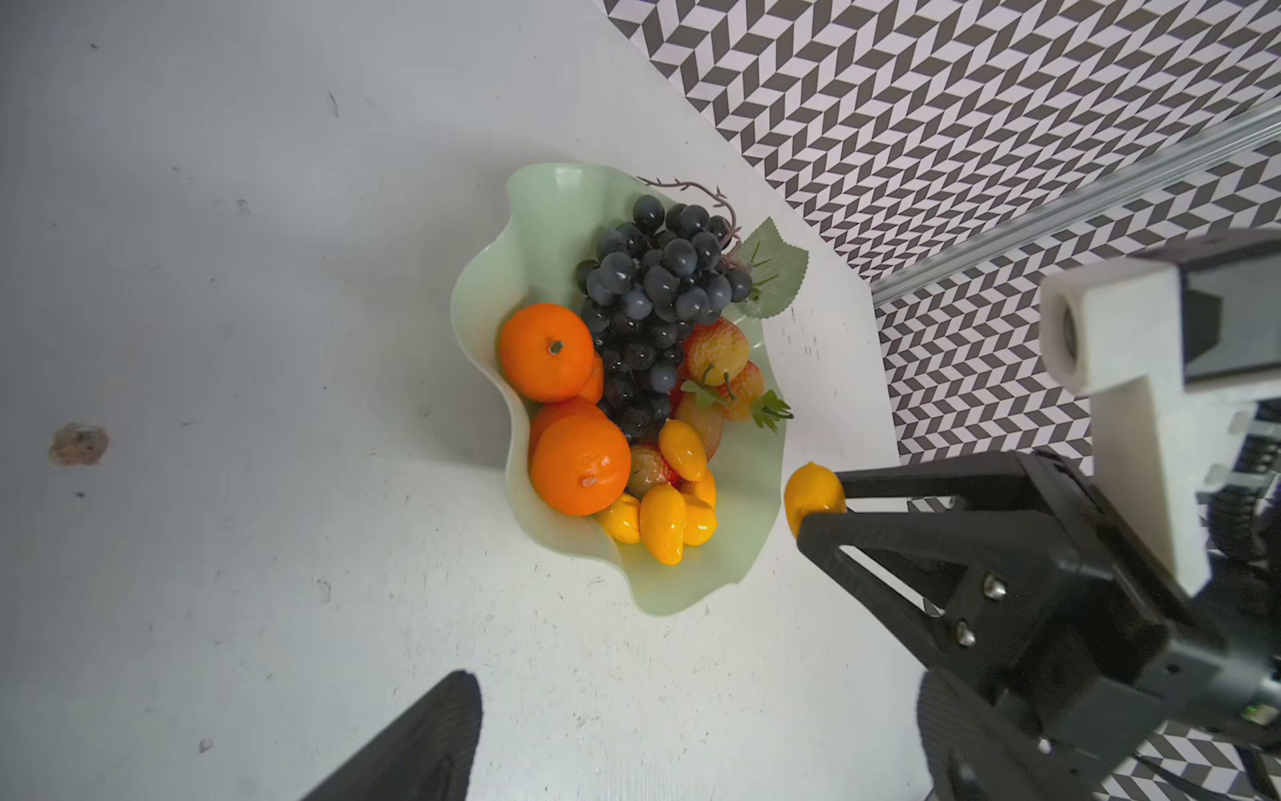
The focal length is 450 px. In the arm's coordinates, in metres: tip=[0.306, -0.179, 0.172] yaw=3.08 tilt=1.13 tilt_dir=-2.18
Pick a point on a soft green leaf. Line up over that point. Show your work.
Soft green leaf: pixel (776, 259)
Where the gripper would land: (412, 656)
Error right in the image ≈ 0.125 m
Error up in the image ≈ 0.209 m
Image right, in the arm's axes = (cos(yaw), sin(yaw)) = (cos(3.08), sin(3.08)) = (-0.998, 0.062)
Image up, in the arm's axes = (-sin(yaw), cos(yaw)) = (-0.062, -0.998)
Move = error right · image right + error up · image up = 0.125 · (-0.998, 0.062) + 0.209 · (-0.062, -0.998) = (-0.138, -0.201) m
Target = tip + move = (0.306, -0.179) + (-0.138, -0.201) = (0.168, -0.380) m
Distance to move = √((-0.138)² + (-0.201)²) = 0.244 m
Lined up before moving (within 0.02 m)? 0.244 ≥ 0.02, so no
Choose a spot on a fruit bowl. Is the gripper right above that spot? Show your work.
Fruit bowl: pixel (571, 201)
Where the gripper would land: (412, 656)
Error right in the image ≈ 0.010 m
Error up in the image ≈ 0.198 m
Image right, in the arm's axes = (cos(yaw), sin(yaw)) = (cos(3.08), sin(3.08)) = (-0.998, 0.062)
Image up, in the arm's axes = (-sin(yaw), cos(yaw)) = (-0.062, -0.998)
Move = error right · image right + error up · image up = 0.010 · (-0.998, 0.062) + 0.198 · (-0.062, -0.998) = (-0.022, -0.197) m
Target = tip + move = (0.306, -0.179) + (-0.022, -0.197) = (0.284, -0.376) m
Distance to move = √((-0.022)² + (-0.197)²) = 0.198 m
Lined up (within 0.02 m)? 0.198 ≥ 0.02, so no
